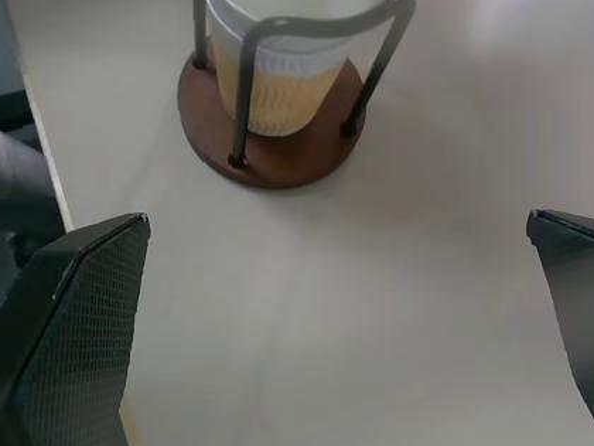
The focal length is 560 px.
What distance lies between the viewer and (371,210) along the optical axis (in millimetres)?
299

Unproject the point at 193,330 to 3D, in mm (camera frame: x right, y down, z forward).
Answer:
(-49, 51, 268)

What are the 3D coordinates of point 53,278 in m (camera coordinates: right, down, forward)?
(-0.031, 0.007, 0.072)

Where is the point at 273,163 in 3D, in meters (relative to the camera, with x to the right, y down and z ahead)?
(-0.012, -0.031, 0.290)

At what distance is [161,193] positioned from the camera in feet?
0.943

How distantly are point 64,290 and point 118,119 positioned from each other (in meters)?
0.246

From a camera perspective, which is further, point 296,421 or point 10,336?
point 296,421

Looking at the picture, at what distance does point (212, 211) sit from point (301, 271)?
0.180ft

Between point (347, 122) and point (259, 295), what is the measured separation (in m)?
0.100

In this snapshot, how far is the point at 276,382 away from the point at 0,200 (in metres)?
0.366

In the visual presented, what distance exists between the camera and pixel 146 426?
0.834ft

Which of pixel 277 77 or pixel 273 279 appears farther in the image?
pixel 273 279

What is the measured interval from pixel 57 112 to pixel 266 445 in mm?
200

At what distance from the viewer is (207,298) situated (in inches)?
10.78

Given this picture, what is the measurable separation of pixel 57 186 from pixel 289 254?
0.407 ft

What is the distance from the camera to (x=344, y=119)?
0.992ft

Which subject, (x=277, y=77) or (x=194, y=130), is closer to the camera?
(x=277, y=77)

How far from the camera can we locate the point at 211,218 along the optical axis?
286 mm

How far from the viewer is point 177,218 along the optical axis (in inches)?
11.19

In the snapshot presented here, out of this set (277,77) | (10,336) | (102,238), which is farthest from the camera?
(277,77)

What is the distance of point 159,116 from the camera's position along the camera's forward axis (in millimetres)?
300

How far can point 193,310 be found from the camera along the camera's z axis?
271 millimetres

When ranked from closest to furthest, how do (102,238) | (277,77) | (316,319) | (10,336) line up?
1. (10,336)
2. (102,238)
3. (277,77)
4. (316,319)
